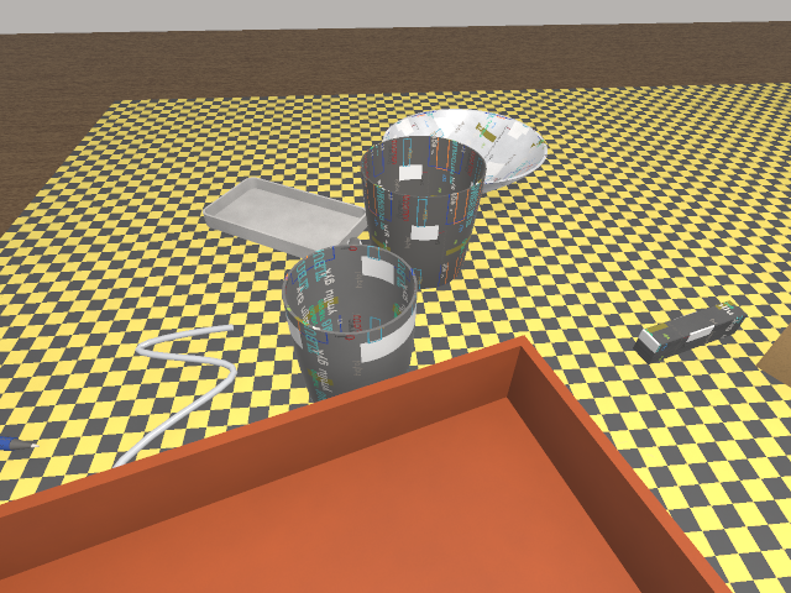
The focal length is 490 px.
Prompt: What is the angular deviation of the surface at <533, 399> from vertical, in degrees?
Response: 0°

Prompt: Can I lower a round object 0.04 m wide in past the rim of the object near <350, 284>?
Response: Yes

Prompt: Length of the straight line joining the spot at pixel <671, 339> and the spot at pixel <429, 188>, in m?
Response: 0.22 m

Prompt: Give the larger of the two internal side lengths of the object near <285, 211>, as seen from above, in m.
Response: 0.14 m

